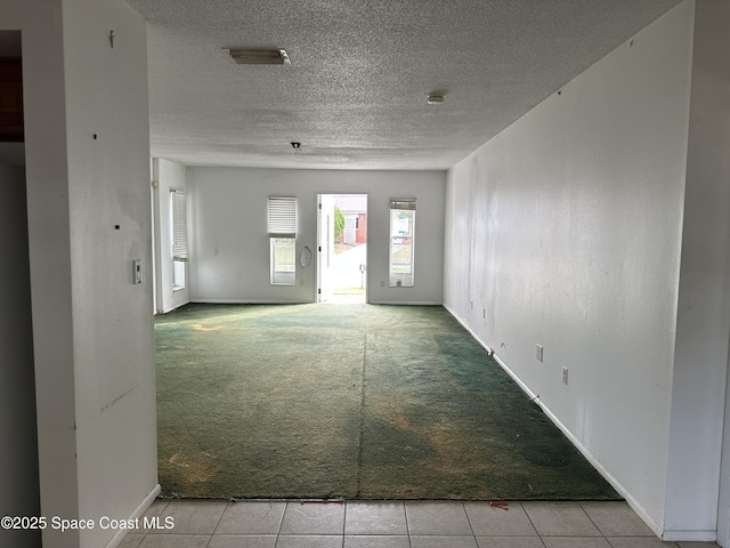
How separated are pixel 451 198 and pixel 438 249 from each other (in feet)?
3.29

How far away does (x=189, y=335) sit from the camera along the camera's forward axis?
6066mm

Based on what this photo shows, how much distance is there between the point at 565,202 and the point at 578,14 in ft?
4.40

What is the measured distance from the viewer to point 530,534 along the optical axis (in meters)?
2.21

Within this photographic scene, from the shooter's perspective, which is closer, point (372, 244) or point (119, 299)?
point (119, 299)

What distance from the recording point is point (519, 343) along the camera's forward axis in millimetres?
4293

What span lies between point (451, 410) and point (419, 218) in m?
5.20

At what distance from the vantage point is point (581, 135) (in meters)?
3.08

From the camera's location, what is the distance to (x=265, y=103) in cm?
387

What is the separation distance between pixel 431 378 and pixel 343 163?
4065mm

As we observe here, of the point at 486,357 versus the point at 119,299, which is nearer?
the point at 119,299

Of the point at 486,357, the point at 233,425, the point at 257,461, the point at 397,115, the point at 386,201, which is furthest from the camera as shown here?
the point at 386,201

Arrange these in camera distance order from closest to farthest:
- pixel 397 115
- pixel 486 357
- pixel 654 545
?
pixel 654 545
pixel 397 115
pixel 486 357

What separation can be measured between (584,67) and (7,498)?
3.50 meters

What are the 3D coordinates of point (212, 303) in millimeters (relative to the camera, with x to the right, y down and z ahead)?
(-2564, 490, 8547)

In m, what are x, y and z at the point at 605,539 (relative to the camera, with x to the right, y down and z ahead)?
(1.03, 1.13, 2.17)

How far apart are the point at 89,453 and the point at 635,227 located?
2.54 metres

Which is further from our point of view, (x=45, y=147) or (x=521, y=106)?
(x=521, y=106)

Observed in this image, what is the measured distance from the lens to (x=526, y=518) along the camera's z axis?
2326 mm

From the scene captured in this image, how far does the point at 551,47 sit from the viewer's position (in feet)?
8.61

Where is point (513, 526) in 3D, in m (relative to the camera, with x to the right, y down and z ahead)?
(0.66, 1.13, 2.26)

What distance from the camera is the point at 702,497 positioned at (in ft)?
7.02

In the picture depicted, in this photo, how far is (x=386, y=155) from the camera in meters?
6.57
